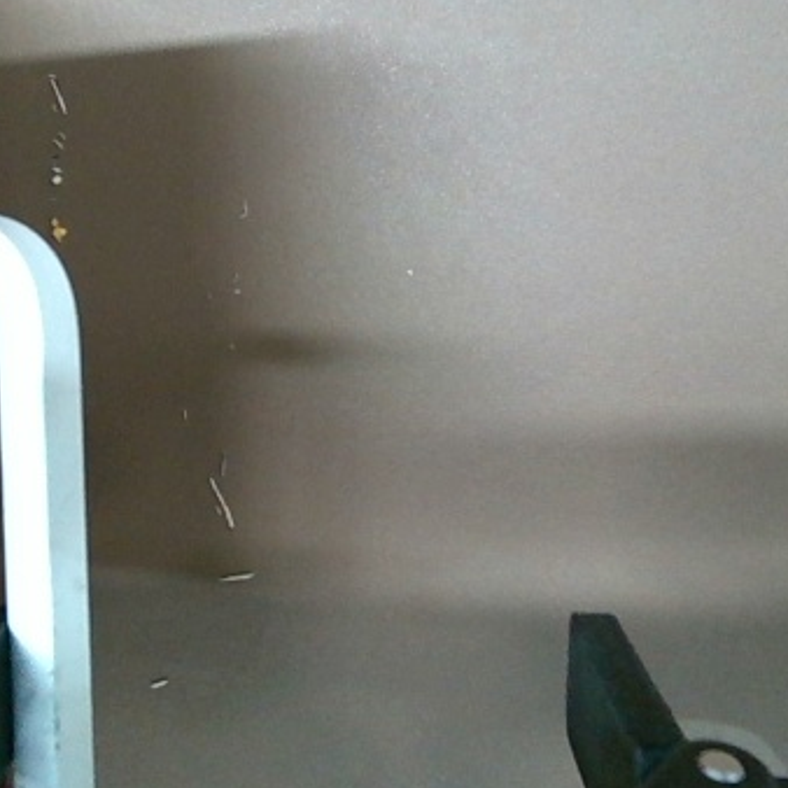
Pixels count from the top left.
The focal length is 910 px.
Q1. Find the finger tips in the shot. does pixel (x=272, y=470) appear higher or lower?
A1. Pixel (x=272, y=470) is higher in the shot.

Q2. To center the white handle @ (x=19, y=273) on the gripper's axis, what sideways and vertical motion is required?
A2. Go 4.0 centimeters to the left and 6.7 centimeters up.

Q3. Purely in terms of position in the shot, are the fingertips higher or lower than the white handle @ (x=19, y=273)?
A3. The fingertips are lower in the shot.

